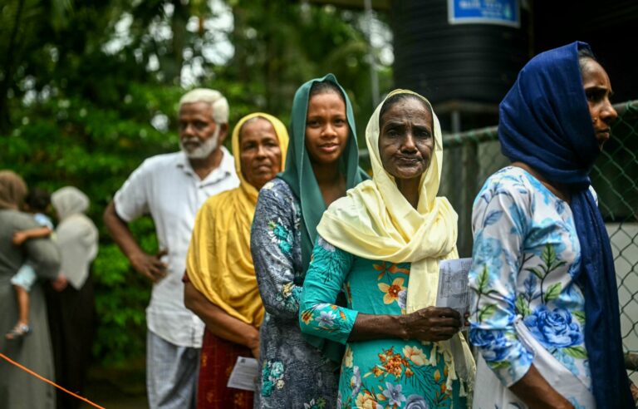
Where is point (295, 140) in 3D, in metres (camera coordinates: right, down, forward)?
(-0.09, -0.24, 2.97)

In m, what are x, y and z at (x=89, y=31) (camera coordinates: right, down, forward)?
(-2.30, -1.73, 7.89)

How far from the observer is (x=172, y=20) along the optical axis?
6527 millimetres

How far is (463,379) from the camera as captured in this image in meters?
2.47

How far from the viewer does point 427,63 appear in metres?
5.23

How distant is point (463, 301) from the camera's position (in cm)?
234

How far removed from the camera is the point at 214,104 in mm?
4637

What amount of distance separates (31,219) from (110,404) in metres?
3.19

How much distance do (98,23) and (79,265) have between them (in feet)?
10.2

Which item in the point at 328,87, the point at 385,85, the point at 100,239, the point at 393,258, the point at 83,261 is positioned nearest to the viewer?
the point at 393,258

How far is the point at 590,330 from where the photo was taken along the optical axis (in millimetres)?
2037

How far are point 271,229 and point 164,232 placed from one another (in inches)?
72.2

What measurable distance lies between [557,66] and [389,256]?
0.74m

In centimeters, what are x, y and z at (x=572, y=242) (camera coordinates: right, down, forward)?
(67, 10, 207)

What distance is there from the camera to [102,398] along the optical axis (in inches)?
341

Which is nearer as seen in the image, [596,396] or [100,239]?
[596,396]

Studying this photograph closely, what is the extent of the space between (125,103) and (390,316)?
6.69 meters

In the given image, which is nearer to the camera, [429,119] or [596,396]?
[596,396]

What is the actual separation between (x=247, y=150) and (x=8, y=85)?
16.5ft

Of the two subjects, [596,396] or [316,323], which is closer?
[596,396]

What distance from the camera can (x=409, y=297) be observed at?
7.96 feet

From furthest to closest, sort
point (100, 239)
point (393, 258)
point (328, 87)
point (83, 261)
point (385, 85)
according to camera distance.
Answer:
point (385, 85), point (100, 239), point (83, 261), point (328, 87), point (393, 258)

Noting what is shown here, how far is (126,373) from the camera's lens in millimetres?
10047
